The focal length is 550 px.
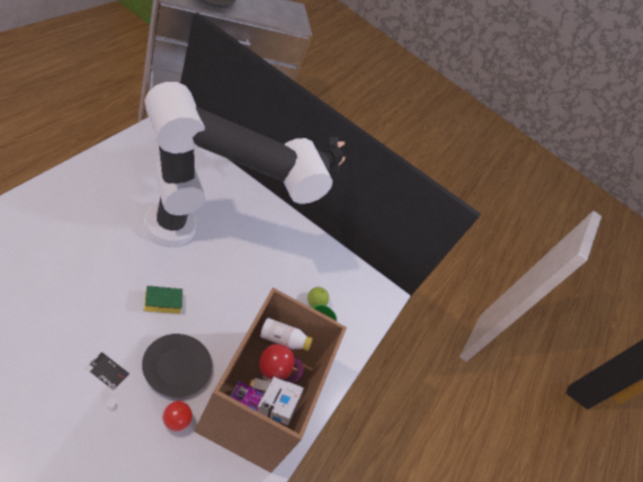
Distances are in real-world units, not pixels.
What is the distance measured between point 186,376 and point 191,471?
0.715 feet

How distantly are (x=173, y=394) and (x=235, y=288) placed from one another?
354 mm

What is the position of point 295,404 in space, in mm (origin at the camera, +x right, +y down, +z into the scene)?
(-57, 349, 1178)

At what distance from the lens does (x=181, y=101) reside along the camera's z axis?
1.222 metres

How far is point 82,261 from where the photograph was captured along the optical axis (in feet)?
4.643

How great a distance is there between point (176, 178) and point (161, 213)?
6.39 inches

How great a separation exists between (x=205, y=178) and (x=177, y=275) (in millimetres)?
385

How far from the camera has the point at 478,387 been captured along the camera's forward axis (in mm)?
2649

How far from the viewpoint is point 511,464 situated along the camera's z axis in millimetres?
2453

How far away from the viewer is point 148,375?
1.278 meters

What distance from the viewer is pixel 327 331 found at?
1327 millimetres

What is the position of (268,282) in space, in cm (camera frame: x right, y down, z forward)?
(-15.3, 11.7, 158.0)

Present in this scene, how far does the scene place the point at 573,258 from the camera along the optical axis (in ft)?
6.967

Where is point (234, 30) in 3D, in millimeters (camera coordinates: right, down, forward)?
(-380, -913, 2411)

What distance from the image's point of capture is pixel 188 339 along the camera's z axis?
53.89 inches

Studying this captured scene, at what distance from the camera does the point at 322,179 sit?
1331 mm

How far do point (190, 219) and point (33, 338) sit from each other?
515mm
